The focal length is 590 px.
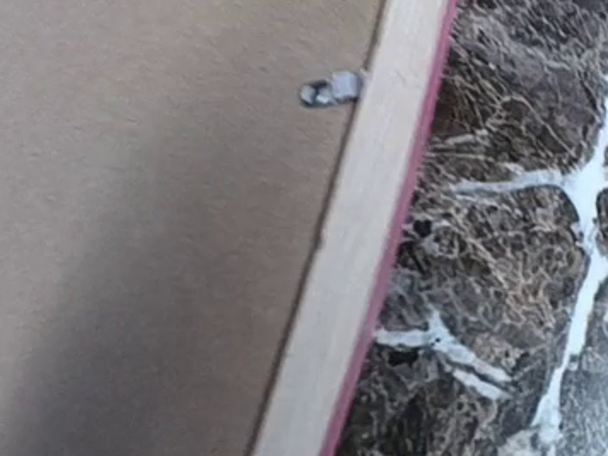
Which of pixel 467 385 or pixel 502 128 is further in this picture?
pixel 502 128

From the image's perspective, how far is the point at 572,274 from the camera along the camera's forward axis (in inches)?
6.43

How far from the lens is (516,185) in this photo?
0.577 ft

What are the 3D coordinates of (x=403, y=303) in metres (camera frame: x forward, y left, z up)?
(0.171, -0.030, -0.022)

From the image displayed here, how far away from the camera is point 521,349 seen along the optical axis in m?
0.160

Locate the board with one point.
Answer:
(55, 216)

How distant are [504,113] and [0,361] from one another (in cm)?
18.9

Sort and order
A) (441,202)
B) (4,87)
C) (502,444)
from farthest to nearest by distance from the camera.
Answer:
1. (4,87)
2. (441,202)
3. (502,444)

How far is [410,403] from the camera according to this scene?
0.161m

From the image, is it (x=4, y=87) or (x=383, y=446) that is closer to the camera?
(x=383, y=446)

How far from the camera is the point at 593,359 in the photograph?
0.154 metres

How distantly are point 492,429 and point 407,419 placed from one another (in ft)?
0.082

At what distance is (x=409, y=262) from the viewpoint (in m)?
0.175

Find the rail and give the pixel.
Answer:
(369, 216)

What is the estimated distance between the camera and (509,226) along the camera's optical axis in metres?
0.172

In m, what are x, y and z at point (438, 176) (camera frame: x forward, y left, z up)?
(0.182, -0.042, 0.016)

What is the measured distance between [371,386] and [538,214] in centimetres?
7.3

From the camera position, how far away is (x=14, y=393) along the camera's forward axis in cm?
17.4

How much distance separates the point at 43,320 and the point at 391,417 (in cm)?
11.6
